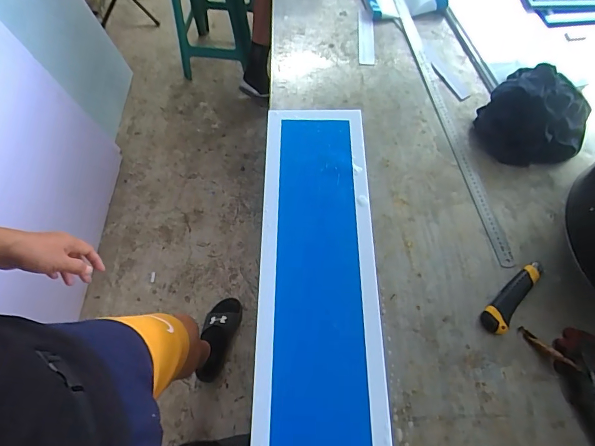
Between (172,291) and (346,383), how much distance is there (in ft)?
3.15

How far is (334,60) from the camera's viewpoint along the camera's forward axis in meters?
0.93

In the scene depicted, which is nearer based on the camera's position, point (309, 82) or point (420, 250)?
point (420, 250)

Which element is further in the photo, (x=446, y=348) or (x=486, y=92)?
(x=486, y=92)

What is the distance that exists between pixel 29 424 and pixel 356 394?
0.44 metres

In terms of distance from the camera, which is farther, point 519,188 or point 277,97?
point 277,97

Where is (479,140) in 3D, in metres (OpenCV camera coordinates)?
(0.378, -0.171, 0.804)

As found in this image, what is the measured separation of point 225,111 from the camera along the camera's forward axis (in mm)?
1801

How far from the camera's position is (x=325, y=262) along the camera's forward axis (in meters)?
0.68

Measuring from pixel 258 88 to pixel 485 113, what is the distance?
1.21 m

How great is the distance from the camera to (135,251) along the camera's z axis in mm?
1474

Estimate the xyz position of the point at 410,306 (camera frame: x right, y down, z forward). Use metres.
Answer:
(0.187, 0.139, 0.642)

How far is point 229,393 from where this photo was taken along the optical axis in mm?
1255

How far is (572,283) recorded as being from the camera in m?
0.66

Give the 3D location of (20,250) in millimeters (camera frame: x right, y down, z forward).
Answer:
(-366, 37, 510)

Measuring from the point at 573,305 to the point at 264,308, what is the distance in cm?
51.4

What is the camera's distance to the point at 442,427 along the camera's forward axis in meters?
0.56

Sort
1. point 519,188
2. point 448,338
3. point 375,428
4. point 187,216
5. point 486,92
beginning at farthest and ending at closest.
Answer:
point 187,216 → point 486,92 → point 519,188 → point 448,338 → point 375,428

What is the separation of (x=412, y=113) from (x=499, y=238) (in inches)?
12.98

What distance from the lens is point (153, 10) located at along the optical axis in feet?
6.51

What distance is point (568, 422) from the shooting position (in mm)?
559

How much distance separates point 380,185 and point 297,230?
0.620 feet

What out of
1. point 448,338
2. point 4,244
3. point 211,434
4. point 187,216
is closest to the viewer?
point 4,244
